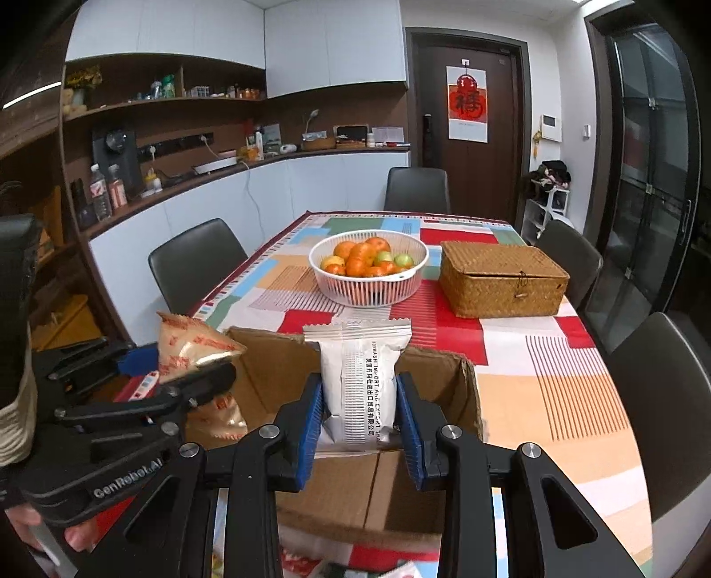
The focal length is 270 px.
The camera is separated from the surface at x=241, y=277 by 65.2cm.
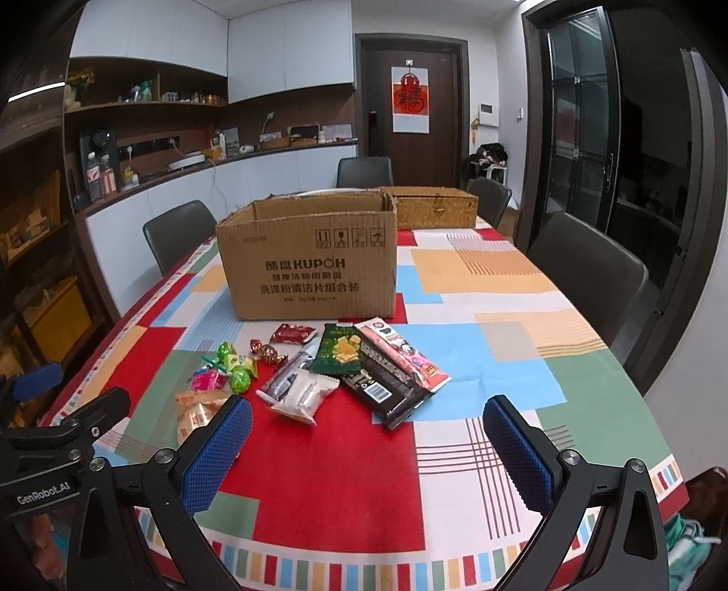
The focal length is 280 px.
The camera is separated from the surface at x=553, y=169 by 142.0cm.
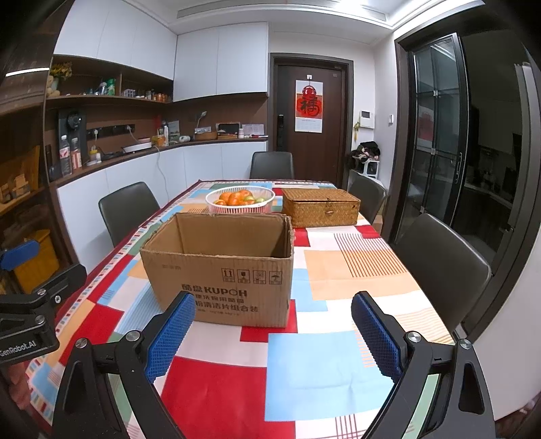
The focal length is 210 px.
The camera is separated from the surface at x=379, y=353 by 7.2cm.
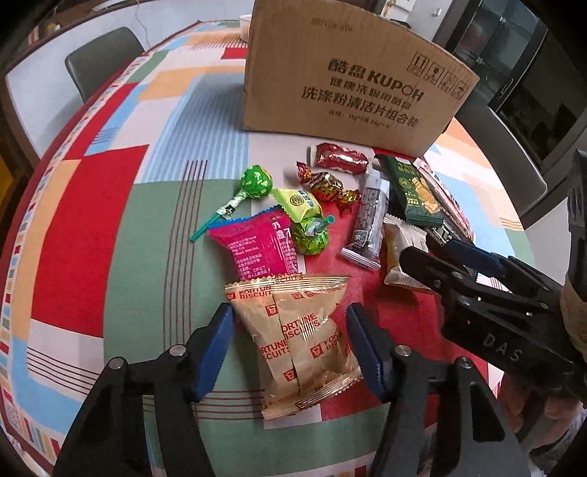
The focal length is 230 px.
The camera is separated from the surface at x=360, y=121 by 19.8cm.
